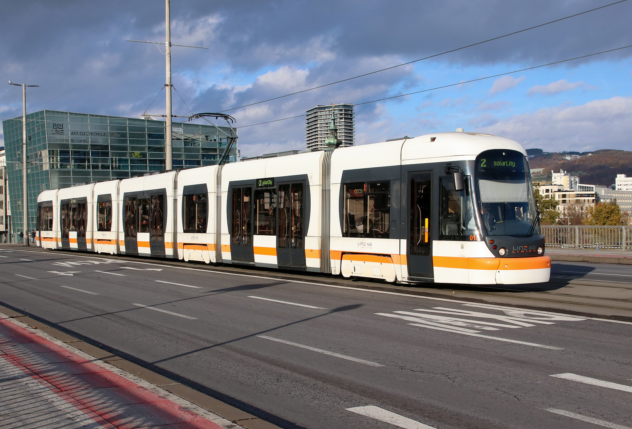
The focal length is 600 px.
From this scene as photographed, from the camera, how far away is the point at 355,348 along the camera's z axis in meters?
8.28

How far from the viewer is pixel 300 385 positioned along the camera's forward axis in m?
6.57

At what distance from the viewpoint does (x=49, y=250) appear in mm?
40351

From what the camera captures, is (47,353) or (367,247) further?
(367,247)

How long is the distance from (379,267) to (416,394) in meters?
8.93

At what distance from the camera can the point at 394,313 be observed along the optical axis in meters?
11.1

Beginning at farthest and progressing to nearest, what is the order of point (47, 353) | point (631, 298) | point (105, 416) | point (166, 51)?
1. point (166, 51)
2. point (631, 298)
3. point (47, 353)
4. point (105, 416)

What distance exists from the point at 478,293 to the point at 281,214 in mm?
6767

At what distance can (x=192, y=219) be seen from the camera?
76.4 ft

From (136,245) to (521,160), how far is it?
63.3ft

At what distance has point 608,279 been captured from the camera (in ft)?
53.2

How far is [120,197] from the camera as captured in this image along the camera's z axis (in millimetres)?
29312

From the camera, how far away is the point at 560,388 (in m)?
6.27

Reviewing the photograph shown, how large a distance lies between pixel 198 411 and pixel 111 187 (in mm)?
26896

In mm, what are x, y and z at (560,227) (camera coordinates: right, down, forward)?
(12529, 691, 30886)

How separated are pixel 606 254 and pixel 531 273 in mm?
14506

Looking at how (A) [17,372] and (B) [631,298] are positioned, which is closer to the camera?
(A) [17,372]

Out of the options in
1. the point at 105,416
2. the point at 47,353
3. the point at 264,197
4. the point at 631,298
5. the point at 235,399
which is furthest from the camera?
the point at 264,197

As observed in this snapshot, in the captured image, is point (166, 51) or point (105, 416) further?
point (166, 51)

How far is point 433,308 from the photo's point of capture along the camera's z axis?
11628mm

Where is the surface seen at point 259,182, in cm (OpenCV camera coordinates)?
(-184, -104, 1936)

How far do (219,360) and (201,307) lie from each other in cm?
458

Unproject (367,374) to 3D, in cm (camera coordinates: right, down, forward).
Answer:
(59, 186, 695)
